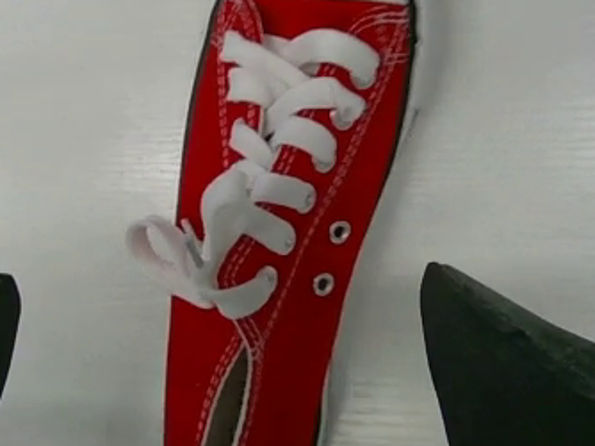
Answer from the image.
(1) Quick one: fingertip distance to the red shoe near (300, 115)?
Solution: 99mm
